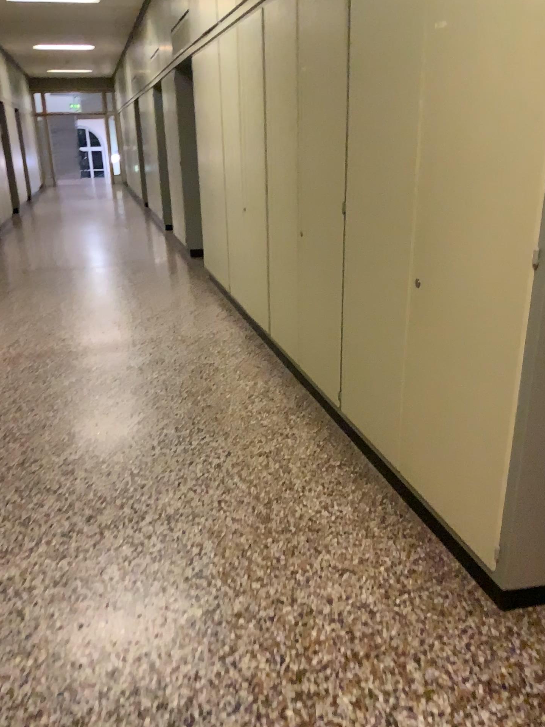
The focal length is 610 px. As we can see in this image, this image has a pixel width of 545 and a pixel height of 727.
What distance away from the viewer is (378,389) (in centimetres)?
257

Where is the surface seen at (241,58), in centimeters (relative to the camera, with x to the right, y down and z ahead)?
(-21, -208, 409)

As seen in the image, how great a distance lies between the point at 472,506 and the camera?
6.47 feet

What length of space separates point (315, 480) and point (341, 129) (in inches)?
61.2

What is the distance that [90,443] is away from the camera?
10.2 feet

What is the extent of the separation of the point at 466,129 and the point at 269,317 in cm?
238

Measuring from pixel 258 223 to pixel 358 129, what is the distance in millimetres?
1645

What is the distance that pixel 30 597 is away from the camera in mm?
2082

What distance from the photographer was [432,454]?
7.15ft

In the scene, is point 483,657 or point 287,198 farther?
point 287,198

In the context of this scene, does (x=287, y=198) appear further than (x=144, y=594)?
Yes

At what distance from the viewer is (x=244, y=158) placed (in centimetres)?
422

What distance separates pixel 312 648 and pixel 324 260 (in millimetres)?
1778

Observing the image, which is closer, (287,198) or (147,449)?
(147,449)

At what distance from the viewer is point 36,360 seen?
4.23m

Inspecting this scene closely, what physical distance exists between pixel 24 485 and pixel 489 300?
215cm

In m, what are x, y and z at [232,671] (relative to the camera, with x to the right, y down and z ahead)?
(-0.12, 0.90, 1.78)

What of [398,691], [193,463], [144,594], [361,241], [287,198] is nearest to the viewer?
[398,691]

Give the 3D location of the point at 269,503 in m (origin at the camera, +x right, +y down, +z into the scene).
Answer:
(-0.01, 0.59, 2.57)

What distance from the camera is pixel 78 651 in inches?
73.2

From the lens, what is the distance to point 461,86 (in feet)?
5.80

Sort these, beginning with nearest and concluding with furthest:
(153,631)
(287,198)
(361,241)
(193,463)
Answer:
(153,631) < (361,241) < (193,463) < (287,198)

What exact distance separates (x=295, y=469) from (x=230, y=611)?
36.2 inches
